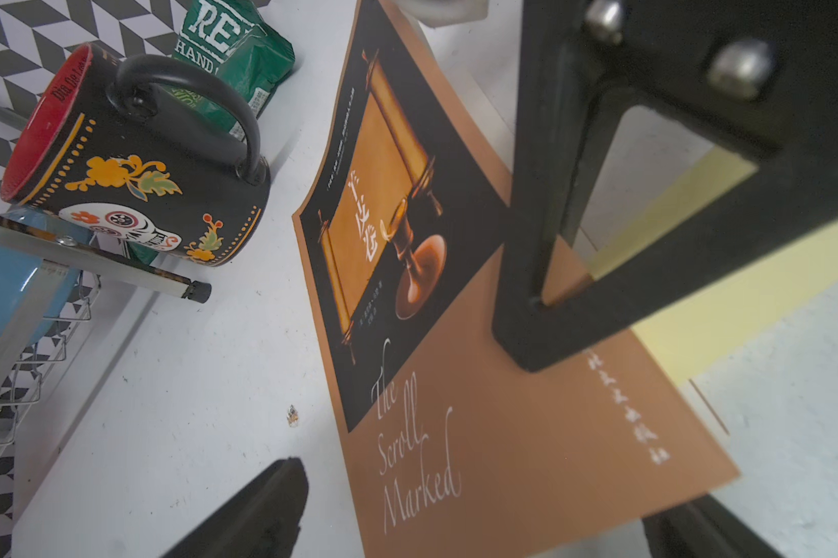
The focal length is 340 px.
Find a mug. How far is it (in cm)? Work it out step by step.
Location: (119, 162)
Edge pixels: (119, 237), (175, 60)
Apparent span = sqrt((175 - 119)^2 + (237 - 60)^2) = 186 px
Actual span: about 12.4 cm
Depth = focal length * actual span / apparent span = 340 * 12.4 / 186 = 22.7 cm
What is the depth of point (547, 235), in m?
0.073
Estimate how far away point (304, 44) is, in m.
0.331
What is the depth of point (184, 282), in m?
0.285
